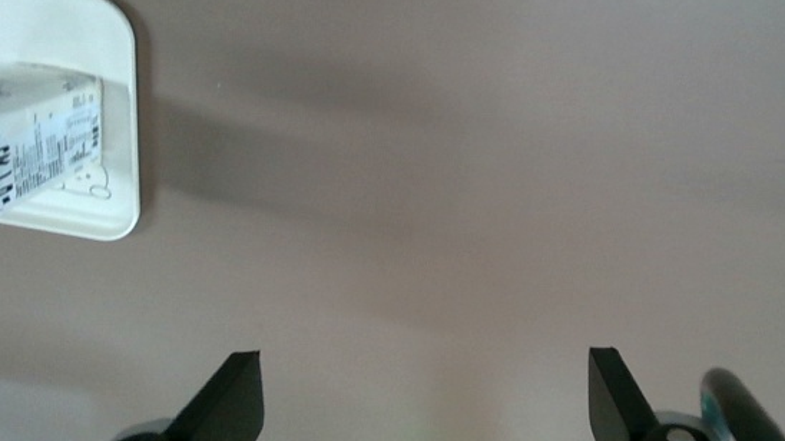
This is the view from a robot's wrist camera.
hand-cam up/down offset from the gripper axis to the milk at (x=50, y=132): up 0.050 m
left or right from the gripper to the milk at (x=50, y=132): left
tool tip to the milk at (x=50, y=132) along axis: 0.244 m
